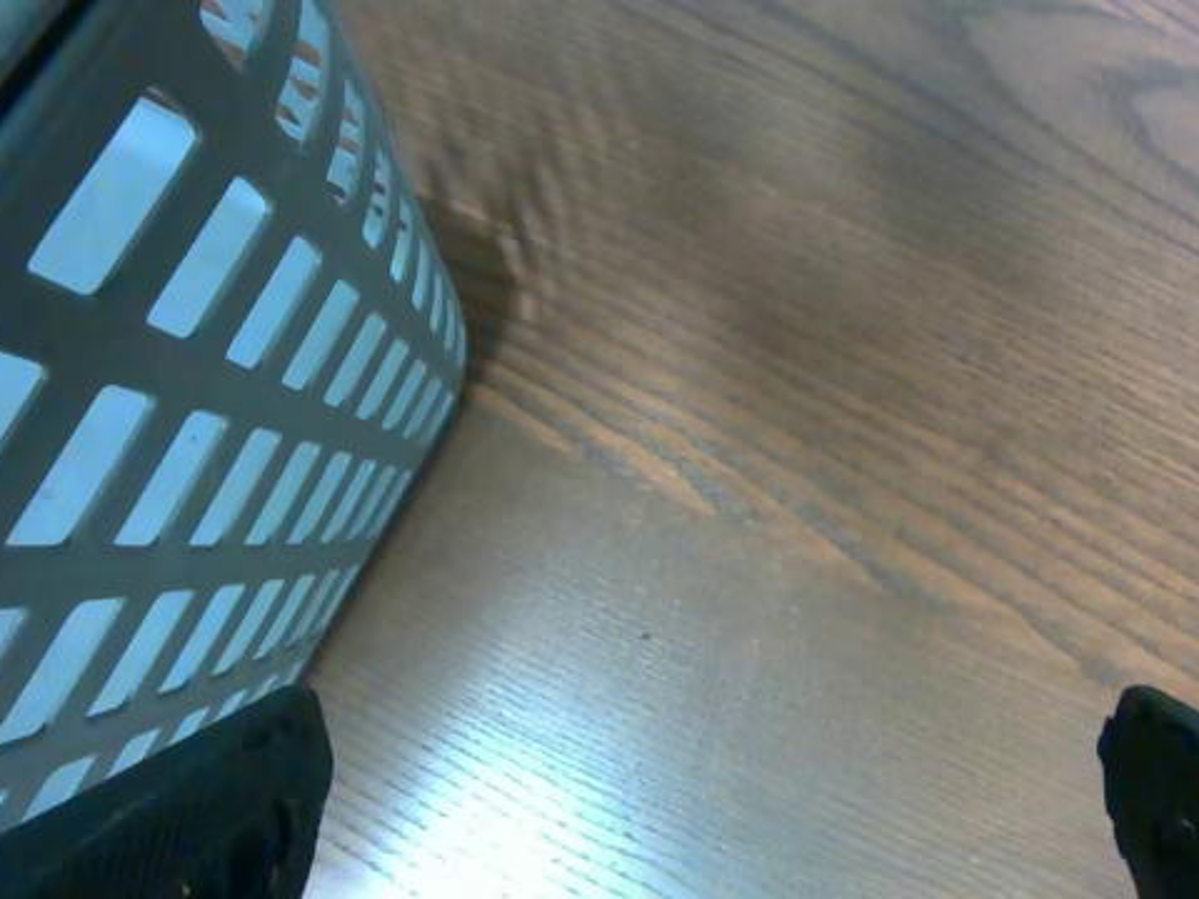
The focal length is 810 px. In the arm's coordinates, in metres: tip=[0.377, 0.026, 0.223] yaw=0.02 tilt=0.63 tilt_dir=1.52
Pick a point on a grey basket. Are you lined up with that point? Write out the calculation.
Grey basket: pixel (183, 323)
Going straight down, the gripper lands at: (672, 635)
Offset right in the picture ≈ -0.079 m
Offset up in the picture ≈ 0.057 m
Picture right, in the arm's axes = (cos(yaw), sin(yaw)) = (cos(0.02), sin(0.02)) = (1.000, 0.020)
Picture up, in the arm's axes = (-sin(yaw), cos(yaw)) = (-0.020, 1.000)
Move = offset right * picture right + offset up * picture up = -0.079 * (1.000, 0.020) + 0.057 * (-0.020, 1.000) = (-0.080, 0.055) m
New position = tip + move = (0.377, 0.026) + (-0.080, 0.055) = (0.297, 0.081) m
Distance to move = sqrt((-0.080)^2 + 0.055^2) = 0.097 m
Lined up (within 0.02 m)? 0.097 >= 0.02, so no
